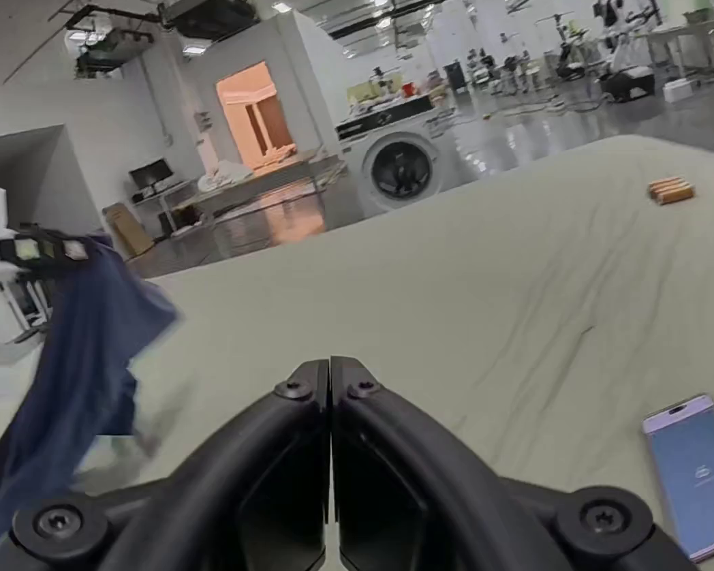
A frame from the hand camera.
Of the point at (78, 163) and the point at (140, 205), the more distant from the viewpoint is the point at (140, 205).
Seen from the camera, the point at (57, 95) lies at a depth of 4.15 meters.
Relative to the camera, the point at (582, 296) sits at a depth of 0.49 meters.
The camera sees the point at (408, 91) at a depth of 2.08 meters.
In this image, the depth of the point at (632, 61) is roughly 3.44 meters.
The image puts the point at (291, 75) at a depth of 6.28 meters.
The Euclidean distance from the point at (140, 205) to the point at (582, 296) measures 6.70 meters.
